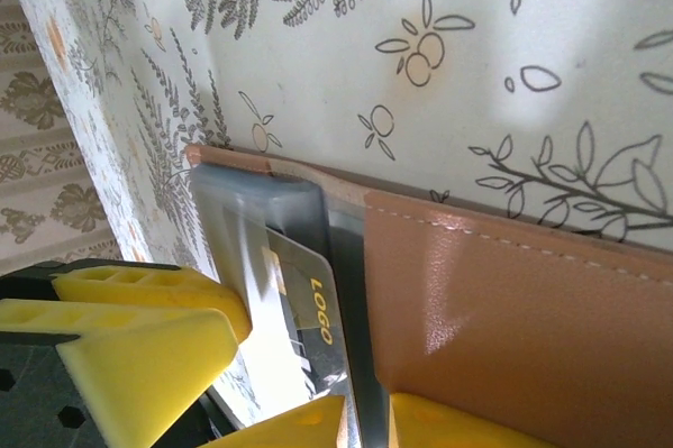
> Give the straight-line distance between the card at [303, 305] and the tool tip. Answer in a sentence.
The separation between the fingertips and the card at [303, 305] measures 2.8 centimetres.
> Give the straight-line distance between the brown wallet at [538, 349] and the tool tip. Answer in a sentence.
The separation between the fingertips and the brown wallet at [538, 349] measures 4.4 centimetres.
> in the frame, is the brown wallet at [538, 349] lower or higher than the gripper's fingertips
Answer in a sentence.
The brown wallet at [538, 349] is higher in the frame.
